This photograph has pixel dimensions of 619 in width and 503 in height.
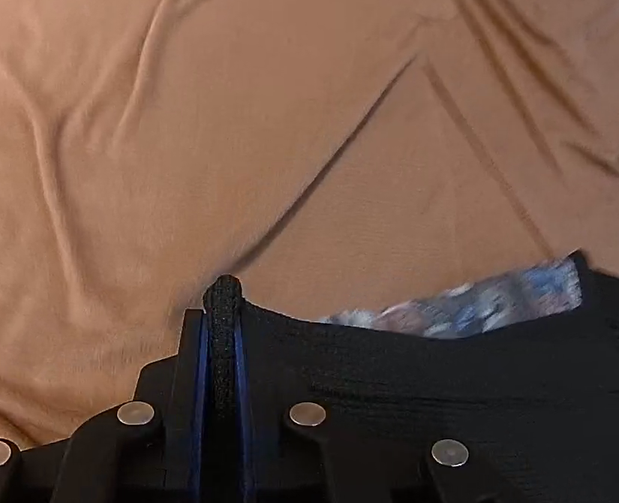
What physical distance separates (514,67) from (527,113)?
37mm

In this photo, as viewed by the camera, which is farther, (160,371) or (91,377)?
(91,377)

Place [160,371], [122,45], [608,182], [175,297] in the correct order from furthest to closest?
[608,182] → [122,45] → [175,297] → [160,371]

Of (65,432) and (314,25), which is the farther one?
(314,25)

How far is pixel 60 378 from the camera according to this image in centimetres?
13.0

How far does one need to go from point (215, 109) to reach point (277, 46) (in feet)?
0.176

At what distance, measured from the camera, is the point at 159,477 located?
73 mm

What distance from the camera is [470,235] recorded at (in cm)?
21.3

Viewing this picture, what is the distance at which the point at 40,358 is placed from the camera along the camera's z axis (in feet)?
0.427

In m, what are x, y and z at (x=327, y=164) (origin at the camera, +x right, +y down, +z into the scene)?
(0.008, -0.038, 0.203)

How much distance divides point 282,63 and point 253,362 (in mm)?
160

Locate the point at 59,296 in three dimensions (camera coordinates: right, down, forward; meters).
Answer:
(-0.084, 0.017, 0.141)

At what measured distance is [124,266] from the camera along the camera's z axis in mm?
154

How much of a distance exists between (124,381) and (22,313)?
0.139 feet

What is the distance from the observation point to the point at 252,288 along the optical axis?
169 mm

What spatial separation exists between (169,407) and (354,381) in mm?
73

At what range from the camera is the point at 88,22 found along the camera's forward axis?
18.8cm

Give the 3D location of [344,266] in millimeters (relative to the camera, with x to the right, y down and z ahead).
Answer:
(14, 6, 184)

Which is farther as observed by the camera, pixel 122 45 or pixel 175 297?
pixel 122 45

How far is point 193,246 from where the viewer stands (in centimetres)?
16.6

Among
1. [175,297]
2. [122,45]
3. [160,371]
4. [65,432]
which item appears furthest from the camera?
[122,45]

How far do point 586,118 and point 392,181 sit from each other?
19.4 cm

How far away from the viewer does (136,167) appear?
6.78 inches
